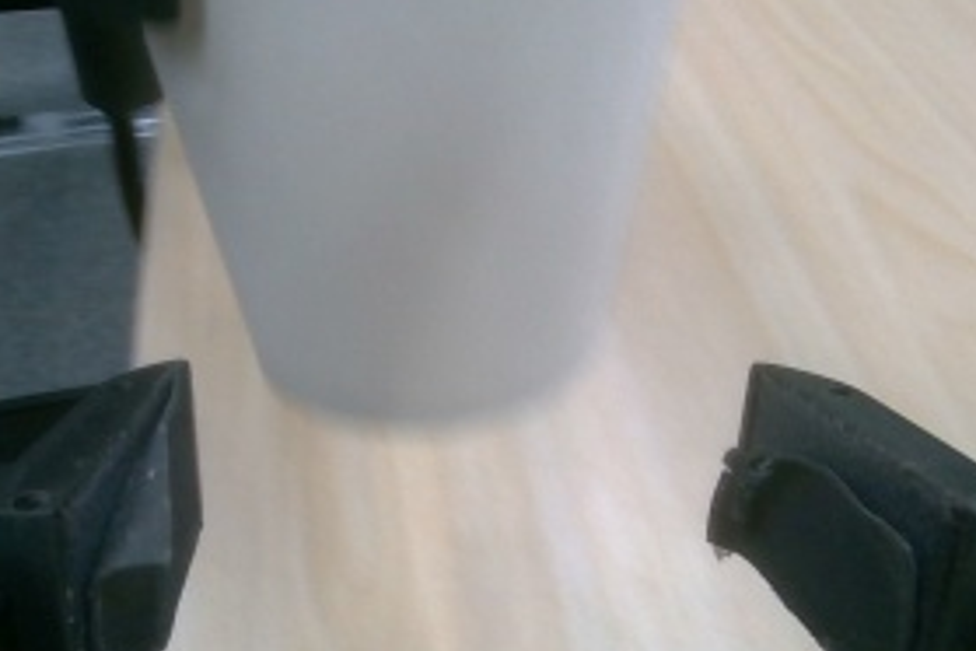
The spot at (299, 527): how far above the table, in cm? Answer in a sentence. It's 0.0 cm up.
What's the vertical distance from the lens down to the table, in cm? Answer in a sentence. The camera is at 18.7 cm.
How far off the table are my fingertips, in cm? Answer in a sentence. I'd estimate 8.9 cm.
